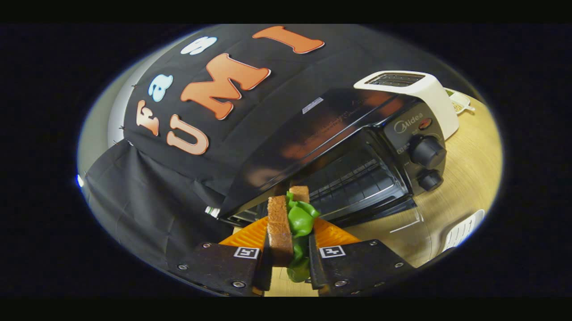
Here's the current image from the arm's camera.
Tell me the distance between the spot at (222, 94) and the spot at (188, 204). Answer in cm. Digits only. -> 112.8
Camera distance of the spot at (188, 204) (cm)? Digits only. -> 106.6
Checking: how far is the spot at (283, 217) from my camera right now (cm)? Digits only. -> 11.1
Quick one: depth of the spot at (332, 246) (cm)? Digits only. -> 8.2
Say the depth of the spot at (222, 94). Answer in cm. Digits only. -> 54.1
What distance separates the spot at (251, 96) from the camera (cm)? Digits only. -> 55.9
